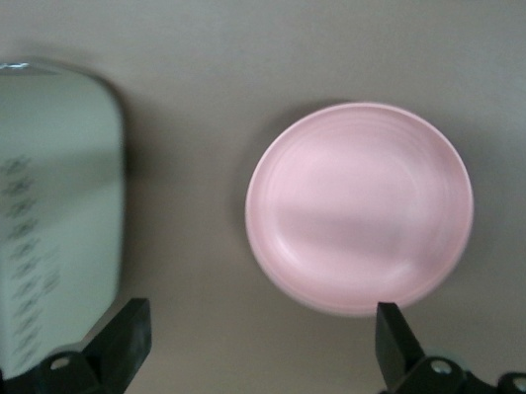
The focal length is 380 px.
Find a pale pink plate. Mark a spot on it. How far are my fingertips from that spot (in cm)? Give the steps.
Where the fingertips would meet: pixel (263, 322), depth ≈ 16.4 cm
Pale pink plate: pixel (358, 208), depth ≈ 36.0 cm
Forward = object depth - fingertip depth = 36.0 - 16.4 = 19.6 cm
Right of the fingertips ≈ 7.7 cm
Down from the fingertips ≈ -3.3 cm
Distance = sqrt(forward^2 + right^2 + down^2) = sqrt(19.6^2 + 7.7^2 + (-3.3)^2) = 21.3 cm
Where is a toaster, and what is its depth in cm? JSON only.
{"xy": [43, 223], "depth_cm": 24.2}
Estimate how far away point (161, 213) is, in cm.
37.5
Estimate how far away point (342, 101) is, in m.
0.339
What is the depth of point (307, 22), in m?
0.323
